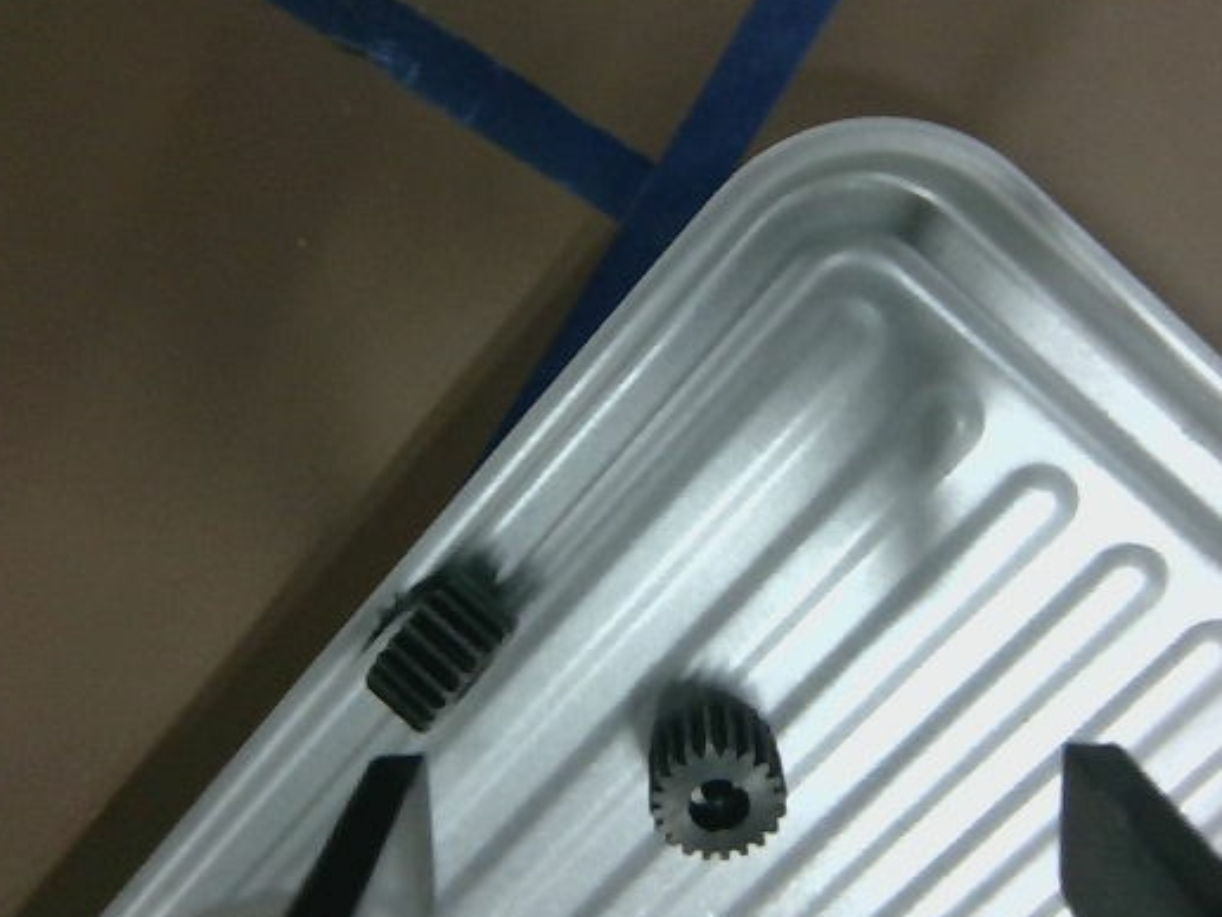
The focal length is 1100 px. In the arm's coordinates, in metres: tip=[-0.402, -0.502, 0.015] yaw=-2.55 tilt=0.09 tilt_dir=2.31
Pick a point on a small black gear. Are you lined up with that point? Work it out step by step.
Small black gear: pixel (714, 757)
Spot straight below the gripper: (734, 749)
Error right in the picture: about -0.003 m
Error up in the picture: about -0.001 m
Picture right, in the arm's axes = (cos(yaw), sin(yaw)) = (cos(-2.55), sin(-2.55)) = (-0.830, -0.558)
Picture up, in the arm's axes = (-sin(yaw), cos(yaw)) = (0.558, -0.830)
Move = error right * picture right + error up * picture up = -0.003 * (-0.830, -0.558) + (-0.001) * (0.558, -0.830) = (0.002, 0.003) m
New position = tip + move = (-0.402, -0.502) + (0.002, 0.003) = (-0.400, -0.499) m
Length of the move = sqrt(0.002^2 + 0.003^2) = 0.004 m
Lined up (within 0.02 m)? 0.004 < 0.02, so yes
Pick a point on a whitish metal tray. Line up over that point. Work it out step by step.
Whitish metal tray: pixel (886, 467)
Spot straight below the gripper: (734, 749)
Error right in the picture: about 0.024 m
Error up in the picture: about 0.042 m
Picture right, in the arm's axes = (cos(yaw), sin(yaw)) = (cos(-2.55), sin(-2.55)) = (-0.830, -0.558)
Picture up, in the arm's axes = (-sin(yaw), cos(yaw)) = (0.558, -0.830)
Move = error right * picture right + error up * picture up = 0.024 * (-0.830, -0.558) + 0.042 * (0.558, -0.830) = (0.004, -0.048) m
New position = tip + move = (-0.402, -0.502) + (0.004, -0.048) = (-0.398, -0.550) m
Length of the move = sqrt(0.004^2 + (-0.048)^2) = 0.048 m
Lined up to begin with (within 0.02 m)? 0.048 >= 0.02, so no
